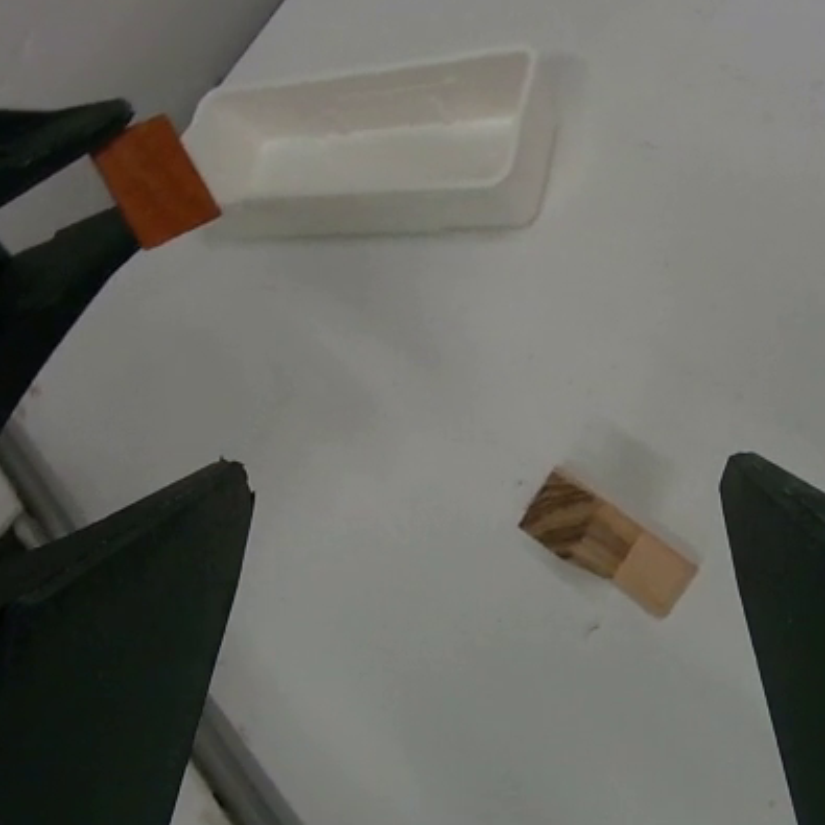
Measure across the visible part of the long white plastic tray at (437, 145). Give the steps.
Physical size ≈ 10.7 cm
Opposite edges: (362, 73), (383, 233)
Size in the image = √((383 − 362)² + (233 − 73)²) = 161 px
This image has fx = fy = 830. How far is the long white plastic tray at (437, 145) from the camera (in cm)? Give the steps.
Distance = focal length × physical size / size in the image = 830 × 10.7 / 161 = 55.2 cm
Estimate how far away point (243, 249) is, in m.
0.618
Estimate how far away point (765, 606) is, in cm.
12.5
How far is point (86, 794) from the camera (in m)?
0.093
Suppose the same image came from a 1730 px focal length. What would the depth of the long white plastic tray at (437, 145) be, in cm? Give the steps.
Distance = focal length × physical size / size in the image = 1730 × 10.7 / 161 = 115.0 cm
